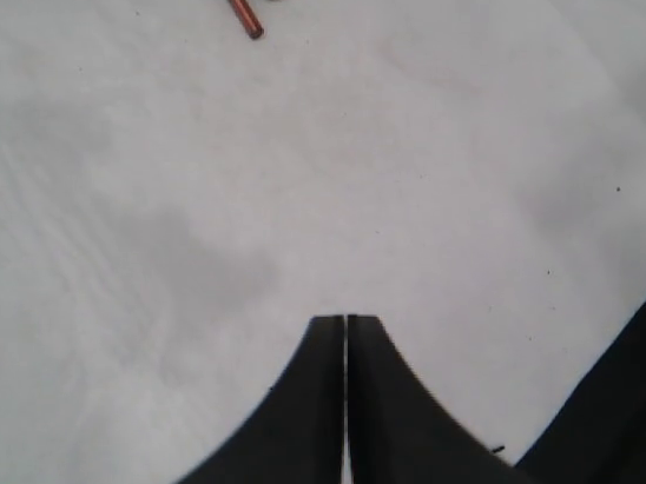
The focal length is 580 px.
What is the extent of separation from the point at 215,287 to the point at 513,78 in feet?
0.883

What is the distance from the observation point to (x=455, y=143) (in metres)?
0.388

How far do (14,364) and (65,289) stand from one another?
39 mm

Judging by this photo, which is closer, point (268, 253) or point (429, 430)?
point (429, 430)

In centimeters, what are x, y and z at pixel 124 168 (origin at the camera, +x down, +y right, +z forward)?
(-3.9, -10.5, 31.1)

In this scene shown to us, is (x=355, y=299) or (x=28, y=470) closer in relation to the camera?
(x=28, y=470)

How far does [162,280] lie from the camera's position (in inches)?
11.99

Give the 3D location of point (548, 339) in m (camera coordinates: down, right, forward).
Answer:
(0.061, 0.142, 0.370)

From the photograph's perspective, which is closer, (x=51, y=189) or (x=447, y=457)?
(x=447, y=457)

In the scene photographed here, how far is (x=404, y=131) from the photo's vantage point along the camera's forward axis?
37.7 centimetres

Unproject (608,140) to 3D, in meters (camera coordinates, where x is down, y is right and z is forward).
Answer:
(-0.078, 0.218, 0.438)

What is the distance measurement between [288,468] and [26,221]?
10.49 inches

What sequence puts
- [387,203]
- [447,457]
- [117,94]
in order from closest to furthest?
[447,457] → [117,94] → [387,203]

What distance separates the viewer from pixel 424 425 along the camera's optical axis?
78 millimetres

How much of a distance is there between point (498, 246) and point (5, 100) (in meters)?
0.295

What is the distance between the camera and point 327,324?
0.111 m

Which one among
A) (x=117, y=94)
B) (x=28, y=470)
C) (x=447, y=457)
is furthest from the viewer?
(x=117, y=94)

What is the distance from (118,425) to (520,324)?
9.30 inches

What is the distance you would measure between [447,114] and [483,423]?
198 mm

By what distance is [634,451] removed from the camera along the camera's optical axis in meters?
0.366

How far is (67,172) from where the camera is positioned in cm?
30.2

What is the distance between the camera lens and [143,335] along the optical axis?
0.296 meters

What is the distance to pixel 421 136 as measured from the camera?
1.248ft
